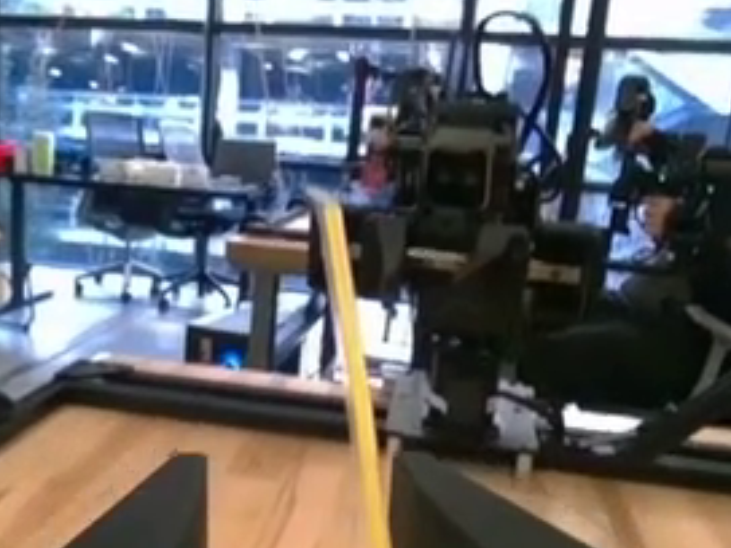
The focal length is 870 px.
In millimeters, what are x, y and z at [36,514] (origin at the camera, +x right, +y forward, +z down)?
(-224, 558, 164)

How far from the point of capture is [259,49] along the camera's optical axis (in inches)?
192.18

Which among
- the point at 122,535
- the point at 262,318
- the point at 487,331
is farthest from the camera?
the point at 262,318

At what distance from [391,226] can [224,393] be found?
32.4cm

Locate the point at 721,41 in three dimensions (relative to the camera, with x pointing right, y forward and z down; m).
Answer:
(1.765, 4.831, -1.161)

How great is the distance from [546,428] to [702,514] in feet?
0.47

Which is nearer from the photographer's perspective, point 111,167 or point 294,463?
point 294,463

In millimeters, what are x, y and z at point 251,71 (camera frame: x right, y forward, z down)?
(-648, 4893, -1120)

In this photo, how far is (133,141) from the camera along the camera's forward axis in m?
4.71

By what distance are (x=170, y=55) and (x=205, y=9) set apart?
0.31 metres

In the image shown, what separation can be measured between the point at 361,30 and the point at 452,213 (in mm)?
4413

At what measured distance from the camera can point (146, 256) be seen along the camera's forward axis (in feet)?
16.41

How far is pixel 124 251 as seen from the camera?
4.96m

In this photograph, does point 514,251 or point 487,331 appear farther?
point 487,331

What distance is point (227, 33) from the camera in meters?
4.88

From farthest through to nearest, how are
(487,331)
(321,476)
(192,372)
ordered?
1. (192,372)
2. (487,331)
3. (321,476)

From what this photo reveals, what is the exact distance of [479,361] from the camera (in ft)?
2.49

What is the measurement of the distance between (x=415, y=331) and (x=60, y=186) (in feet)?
13.39

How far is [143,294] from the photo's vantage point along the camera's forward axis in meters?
5.07

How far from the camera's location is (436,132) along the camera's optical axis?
2.041 ft

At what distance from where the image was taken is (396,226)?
1.956 ft

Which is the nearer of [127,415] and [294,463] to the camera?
[294,463]

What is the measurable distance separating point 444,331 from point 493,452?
0.361 feet
